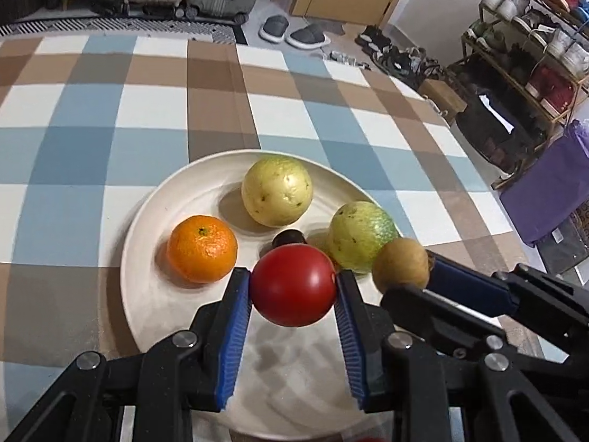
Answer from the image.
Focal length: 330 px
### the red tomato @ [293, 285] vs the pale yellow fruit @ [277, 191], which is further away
the pale yellow fruit

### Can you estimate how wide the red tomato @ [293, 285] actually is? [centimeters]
3.2 cm

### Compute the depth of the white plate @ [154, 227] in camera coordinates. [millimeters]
188 mm

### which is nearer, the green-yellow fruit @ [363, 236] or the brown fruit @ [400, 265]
the brown fruit

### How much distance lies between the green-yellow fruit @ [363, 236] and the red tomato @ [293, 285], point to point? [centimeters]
10.6 cm

